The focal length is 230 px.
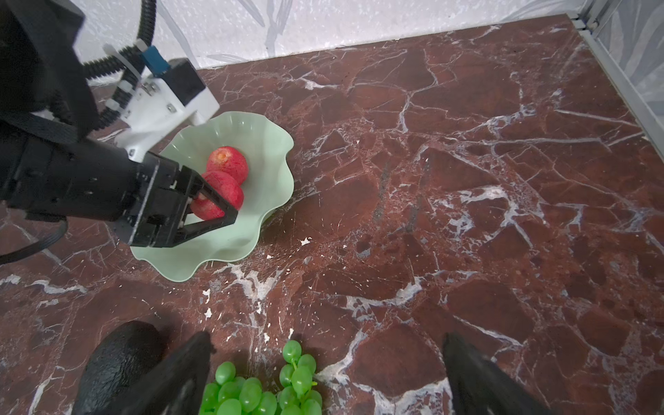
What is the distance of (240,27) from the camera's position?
0.505m

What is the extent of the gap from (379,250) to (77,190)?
269 mm

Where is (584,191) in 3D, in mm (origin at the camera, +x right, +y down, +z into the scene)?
(295, -17, 265)

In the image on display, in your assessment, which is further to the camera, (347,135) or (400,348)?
(347,135)

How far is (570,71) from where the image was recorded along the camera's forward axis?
0.340 m

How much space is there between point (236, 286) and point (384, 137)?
28.6cm

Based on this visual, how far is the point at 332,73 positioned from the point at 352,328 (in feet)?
1.350

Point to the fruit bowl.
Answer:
(215,251)

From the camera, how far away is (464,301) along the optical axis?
0.788 ft

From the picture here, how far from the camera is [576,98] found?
319 mm

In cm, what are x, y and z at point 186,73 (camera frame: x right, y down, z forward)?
(-11.8, -10.8, 20.1)

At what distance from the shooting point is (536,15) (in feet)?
1.414

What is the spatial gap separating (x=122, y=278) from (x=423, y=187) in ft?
1.436

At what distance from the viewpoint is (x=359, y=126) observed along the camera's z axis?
37.4 centimetres

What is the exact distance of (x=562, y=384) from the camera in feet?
0.653

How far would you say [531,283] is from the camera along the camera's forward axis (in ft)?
0.773

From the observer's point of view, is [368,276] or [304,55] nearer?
[368,276]

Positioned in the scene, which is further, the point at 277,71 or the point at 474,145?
the point at 277,71

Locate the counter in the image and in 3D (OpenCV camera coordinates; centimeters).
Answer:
[467, 180], at (18.3, -3.3, 29.8)
